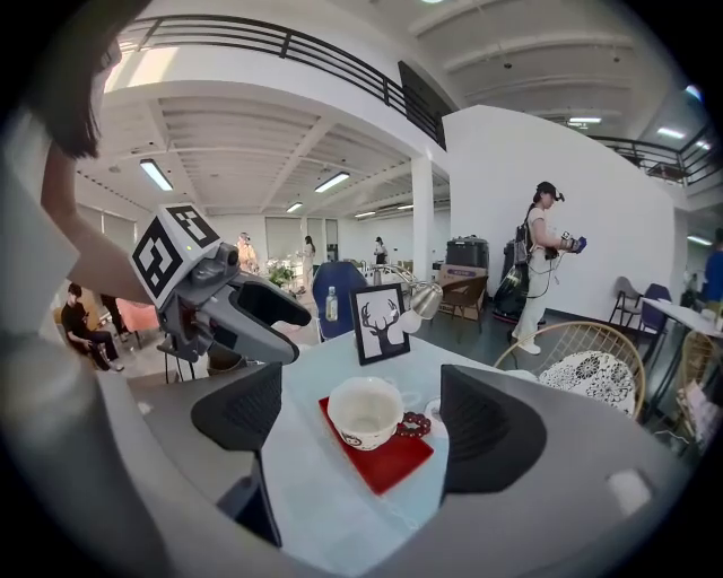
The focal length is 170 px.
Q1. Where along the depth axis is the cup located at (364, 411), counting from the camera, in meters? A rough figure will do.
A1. That's 0.25 meters.

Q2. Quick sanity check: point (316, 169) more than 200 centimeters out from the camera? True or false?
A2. True.

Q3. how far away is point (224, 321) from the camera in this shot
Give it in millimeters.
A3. Estimated at 115 millimeters.

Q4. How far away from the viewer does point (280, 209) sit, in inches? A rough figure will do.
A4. The depth is 193 inches.

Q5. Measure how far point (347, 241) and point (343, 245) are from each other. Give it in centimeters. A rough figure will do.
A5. Around 18 centimeters, point to point.

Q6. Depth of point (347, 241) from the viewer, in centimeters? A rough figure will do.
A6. I'd say 530 centimeters.

